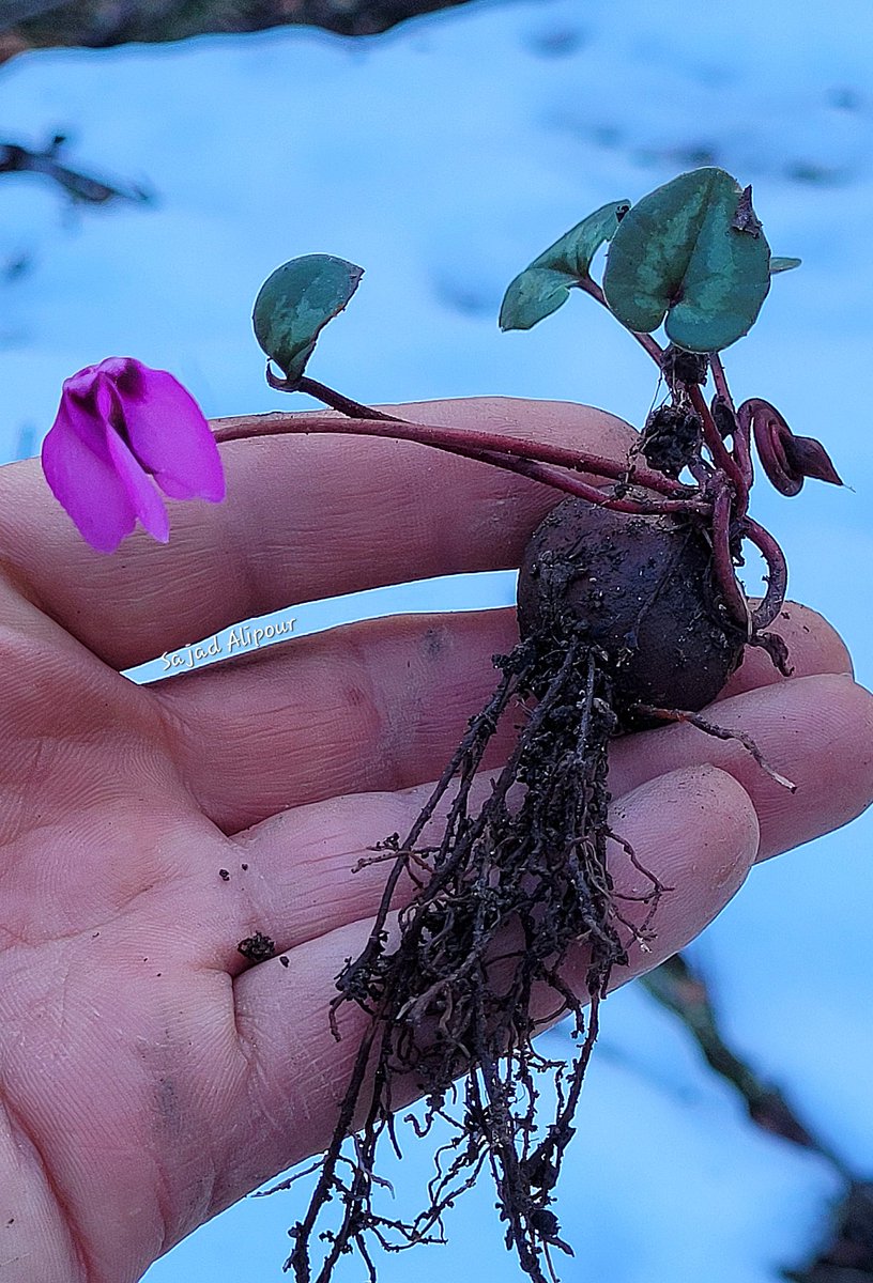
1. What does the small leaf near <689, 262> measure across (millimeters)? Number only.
20
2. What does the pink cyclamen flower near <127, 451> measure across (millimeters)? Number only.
21
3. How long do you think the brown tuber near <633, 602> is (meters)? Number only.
0.029
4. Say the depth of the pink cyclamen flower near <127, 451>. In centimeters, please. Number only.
20.7
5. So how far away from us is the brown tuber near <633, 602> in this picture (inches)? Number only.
9.1
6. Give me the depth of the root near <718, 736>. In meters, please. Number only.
0.229
